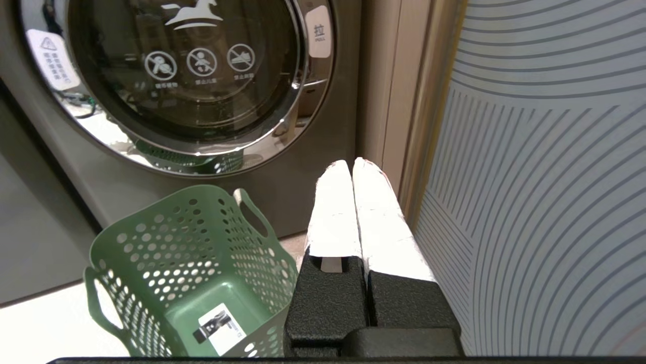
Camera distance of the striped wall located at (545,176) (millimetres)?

298 millimetres, roughly.

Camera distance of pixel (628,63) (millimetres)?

214 millimetres, roughly.

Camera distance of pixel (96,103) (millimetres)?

594 millimetres, roughly.

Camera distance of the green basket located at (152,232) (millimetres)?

700 millimetres, roughly.

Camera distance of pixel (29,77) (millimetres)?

552 millimetres, roughly.

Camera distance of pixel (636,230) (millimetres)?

234 millimetres, roughly.

